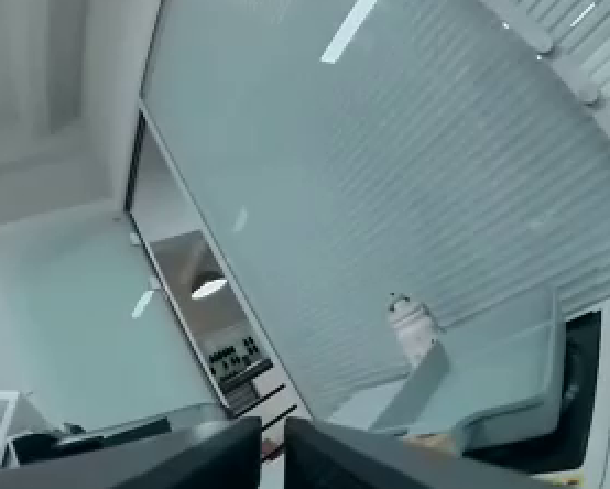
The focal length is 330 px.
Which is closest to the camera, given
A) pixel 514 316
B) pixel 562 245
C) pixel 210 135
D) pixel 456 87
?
pixel 514 316

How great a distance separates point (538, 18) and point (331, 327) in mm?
839

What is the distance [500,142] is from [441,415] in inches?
17.77

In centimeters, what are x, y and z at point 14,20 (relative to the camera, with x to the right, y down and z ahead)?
(-177.8, -145.2, 141.9)

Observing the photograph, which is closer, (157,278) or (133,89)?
(133,89)

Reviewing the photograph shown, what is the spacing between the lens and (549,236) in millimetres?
503

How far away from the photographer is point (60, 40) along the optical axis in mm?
1786

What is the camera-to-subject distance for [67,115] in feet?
7.526

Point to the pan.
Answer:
(527, 395)

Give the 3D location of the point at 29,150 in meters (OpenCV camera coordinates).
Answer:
(-2.104, -0.756, 2.035)

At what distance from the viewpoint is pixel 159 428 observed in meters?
0.161

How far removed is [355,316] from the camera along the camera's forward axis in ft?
2.839

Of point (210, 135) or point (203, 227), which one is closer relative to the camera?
point (210, 135)

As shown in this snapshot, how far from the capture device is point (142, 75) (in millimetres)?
1372

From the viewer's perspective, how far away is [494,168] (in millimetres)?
542

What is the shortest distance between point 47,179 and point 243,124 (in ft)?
6.533

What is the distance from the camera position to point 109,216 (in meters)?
2.073

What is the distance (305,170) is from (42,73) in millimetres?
2284
